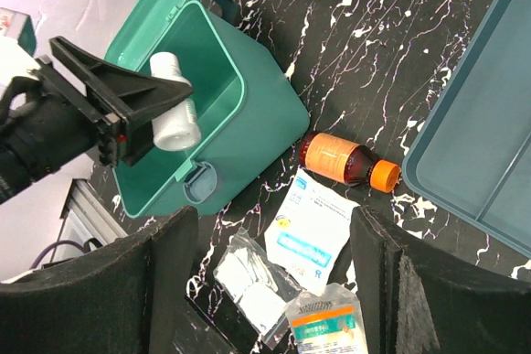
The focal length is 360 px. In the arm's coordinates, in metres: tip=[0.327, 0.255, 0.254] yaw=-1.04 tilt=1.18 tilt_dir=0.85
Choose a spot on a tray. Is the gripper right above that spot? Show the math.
Tray: pixel (496, 156)
Spot straight below the gripper: (429, 226)
Offset right in the picture ≈ 0.062 m
Offset up in the picture ≈ 0.059 m
Picture right, in the arm's axes = (cos(yaw), sin(yaw)) = (cos(-1.04), sin(-1.04)) = (0.506, -0.862)
Picture up, in the arm's axes = (-sin(yaw), cos(yaw)) = (0.862, 0.506)
Move = offset right · picture right + offset up · picture up = 0.062 · (0.506, -0.862) + 0.059 · (0.862, 0.506) = (0.082, -0.024) m
Goal = tip + move = (0.327, 0.255) + (0.082, -0.024) = (0.409, 0.231) m
Length of the move = √(0.082² + (-0.024)²) = 0.085 m
Lined up (within 0.02 m)? 0.085 ≥ 0.02, so no
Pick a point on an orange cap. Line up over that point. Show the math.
Orange cap: pixel (387, 172)
Spot straight below the gripper: (429, 226)
Offset right in the picture ≈ -0.025 m
Offset up in the picture ≈ 0.050 m
Picture right, in the arm's axes = (cos(yaw), sin(yaw)) = (cos(-1.04), sin(-1.04)) = (0.506, -0.862)
Picture up, in the arm's axes = (-sin(yaw), cos(yaw)) = (0.862, 0.506)
Move = offset right · picture right + offset up · picture up = -0.025 · (0.506, -0.862) + 0.050 · (0.862, 0.506) = (0.030, 0.047) m
Goal = tip + move = (0.327, 0.255) + (0.030, 0.047) = (0.357, 0.302) m
Length of the move = √(0.030² + 0.047²) = 0.056 m
Lined up before moving (within 0.02 m)? 0.056 ≥ 0.02, so no
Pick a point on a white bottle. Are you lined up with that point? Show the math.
White bottle: pixel (175, 129)
Spot straight below the gripper: (429, 226)
Offset right in the picture ≈ -0.190 m
Offset up in the picture ≈ 0.093 m
Picture right, in the arm's axes = (cos(yaw), sin(yaw)) = (cos(-1.04), sin(-1.04)) = (0.506, -0.862)
Picture up, in the arm's axes = (-sin(yaw), cos(yaw)) = (0.862, 0.506)
Move = offset right · picture right + offset up · picture up = -0.190 · (0.506, -0.862) + 0.093 · (0.862, 0.506) = (-0.016, 0.211) m
Goal = tip + move = (0.327, 0.255) + (-0.016, 0.211) = (0.311, 0.466) m
Length of the move = √((-0.016)² + 0.211²) = 0.212 m
Lined up (within 0.02 m)? 0.212 ≥ 0.02, so no
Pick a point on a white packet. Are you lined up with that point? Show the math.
White packet: pixel (307, 234)
Spot straight below the gripper: (429, 226)
Offset right in the picture ≈ -0.125 m
Offset up in the picture ≈ -0.005 m
Picture right, in the arm's axes = (cos(yaw), sin(yaw)) = (cos(-1.04), sin(-1.04)) = (0.506, -0.862)
Picture up, in the arm's axes = (-sin(yaw), cos(yaw)) = (0.862, 0.506)
Move = offset right · picture right + offset up · picture up = -0.125 · (0.506, -0.862) + (-0.005) · (0.862, 0.506) = (-0.068, 0.105) m
Goal = tip + move = (0.327, 0.255) + (-0.068, 0.105) = (0.259, 0.360) m
Length of the move = √((-0.068)² + 0.105²) = 0.125 m
Lined up (within 0.02 m)? 0.125 ≥ 0.02, so no
